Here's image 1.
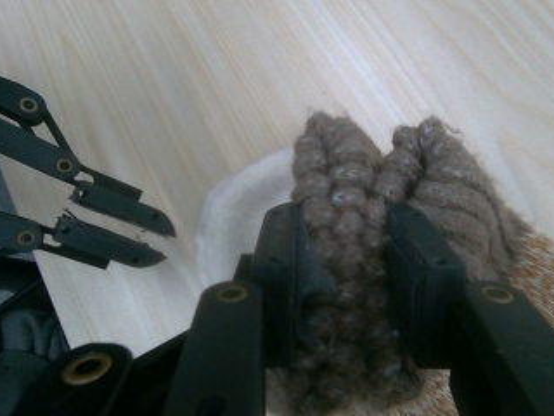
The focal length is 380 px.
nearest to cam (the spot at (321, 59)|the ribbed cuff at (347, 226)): the ribbed cuff at (347, 226)
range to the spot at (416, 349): 3 inches
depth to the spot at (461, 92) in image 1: 7 inches
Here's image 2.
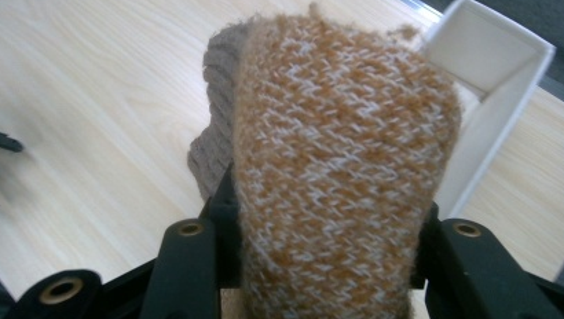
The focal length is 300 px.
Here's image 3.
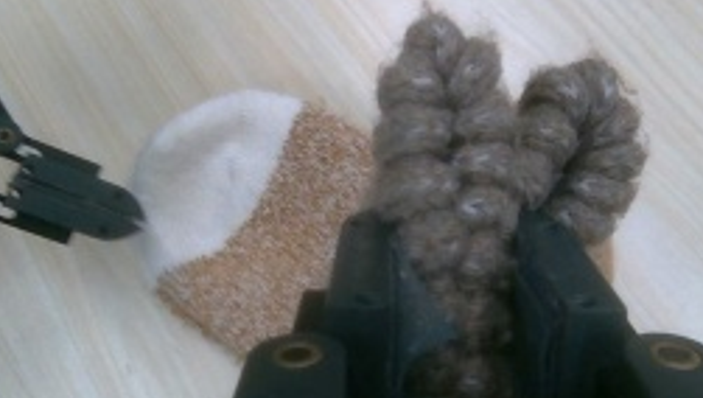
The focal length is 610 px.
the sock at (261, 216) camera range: 9 inches
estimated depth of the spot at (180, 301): 9 inches
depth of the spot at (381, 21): 11 inches
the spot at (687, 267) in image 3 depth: 9 inches
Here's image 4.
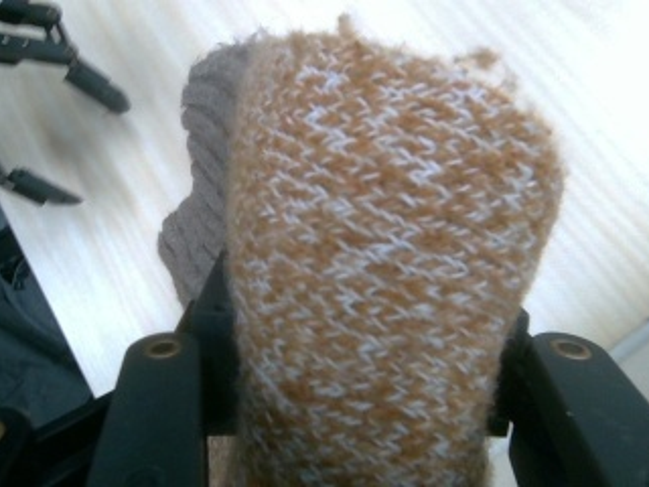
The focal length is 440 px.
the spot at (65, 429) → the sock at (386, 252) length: 2 inches
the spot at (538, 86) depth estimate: 12 inches
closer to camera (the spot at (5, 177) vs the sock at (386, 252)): the sock at (386, 252)
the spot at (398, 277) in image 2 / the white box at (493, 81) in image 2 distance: 15 inches
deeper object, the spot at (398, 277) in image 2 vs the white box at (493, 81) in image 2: the white box at (493, 81) in image 2
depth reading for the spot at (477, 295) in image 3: 4 inches
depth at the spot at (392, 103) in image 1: 7 inches
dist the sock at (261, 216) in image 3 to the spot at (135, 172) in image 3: 2 inches
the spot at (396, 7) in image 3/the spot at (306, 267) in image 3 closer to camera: the spot at (306, 267) in image 3
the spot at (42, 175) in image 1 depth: 9 inches
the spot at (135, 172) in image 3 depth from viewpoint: 10 inches
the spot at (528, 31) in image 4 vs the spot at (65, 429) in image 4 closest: the spot at (65, 429) in image 4
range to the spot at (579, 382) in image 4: 3 inches
